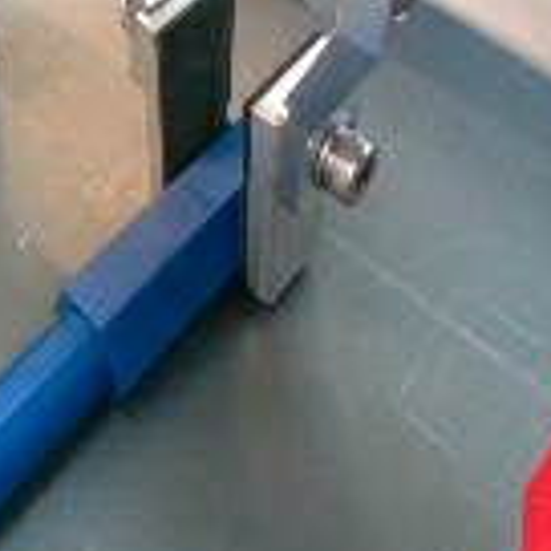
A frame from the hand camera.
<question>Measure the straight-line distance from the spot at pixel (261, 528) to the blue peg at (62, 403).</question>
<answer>Roughly 4.5 centimeters.</answer>
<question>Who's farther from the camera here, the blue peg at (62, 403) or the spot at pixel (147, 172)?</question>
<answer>The spot at pixel (147, 172).</answer>
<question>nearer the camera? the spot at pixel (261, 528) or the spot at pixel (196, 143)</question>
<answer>The spot at pixel (261, 528).</answer>
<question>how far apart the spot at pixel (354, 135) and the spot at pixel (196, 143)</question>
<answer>Roughly 4.3 centimeters.</answer>
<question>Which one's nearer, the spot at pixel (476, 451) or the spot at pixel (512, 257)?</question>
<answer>The spot at pixel (476, 451).</answer>
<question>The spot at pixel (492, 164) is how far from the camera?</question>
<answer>Roughly 17.9 centimeters.</answer>
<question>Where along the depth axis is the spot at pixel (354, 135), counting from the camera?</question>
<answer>Roughly 13.4 centimeters.</answer>
